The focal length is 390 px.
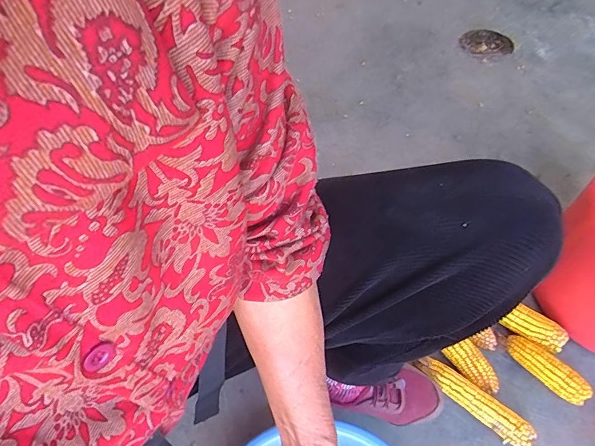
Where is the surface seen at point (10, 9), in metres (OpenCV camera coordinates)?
(-0.072, -0.053, 0.091)

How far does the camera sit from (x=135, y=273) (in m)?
0.171

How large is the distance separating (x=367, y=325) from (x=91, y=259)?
24.7cm

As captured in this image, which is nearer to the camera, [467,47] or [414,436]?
[414,436]

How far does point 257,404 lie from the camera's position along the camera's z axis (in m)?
0.649

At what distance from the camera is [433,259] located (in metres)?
0.301

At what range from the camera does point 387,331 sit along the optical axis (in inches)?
13.22

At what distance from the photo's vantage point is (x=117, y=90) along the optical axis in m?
0.113

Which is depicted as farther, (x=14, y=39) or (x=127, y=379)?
(x=127, y=379)

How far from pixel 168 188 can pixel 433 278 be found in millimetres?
216

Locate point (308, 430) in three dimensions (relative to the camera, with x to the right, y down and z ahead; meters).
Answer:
(0.009, 0.184, 0.344)

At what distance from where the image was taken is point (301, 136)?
0.259 meters

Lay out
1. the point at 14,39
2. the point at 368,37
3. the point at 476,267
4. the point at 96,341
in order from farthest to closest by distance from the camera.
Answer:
the point at 368,37 > the point at 476,267 > the point at 96,341 > the point at 14,39

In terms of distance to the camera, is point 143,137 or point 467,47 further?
point 467,47

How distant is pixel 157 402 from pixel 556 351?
693mm

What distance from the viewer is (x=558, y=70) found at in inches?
45.71

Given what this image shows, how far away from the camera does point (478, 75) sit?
111.7 cm

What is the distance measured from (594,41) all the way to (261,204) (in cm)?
144.9

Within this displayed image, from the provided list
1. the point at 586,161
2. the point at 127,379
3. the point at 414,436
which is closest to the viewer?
the point at 127,379

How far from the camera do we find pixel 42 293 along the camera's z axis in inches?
5.86

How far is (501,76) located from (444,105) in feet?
0.730

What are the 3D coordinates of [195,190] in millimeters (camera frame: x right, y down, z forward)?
(-49, -16, 180)

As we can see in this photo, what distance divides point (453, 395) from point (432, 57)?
0.952 m
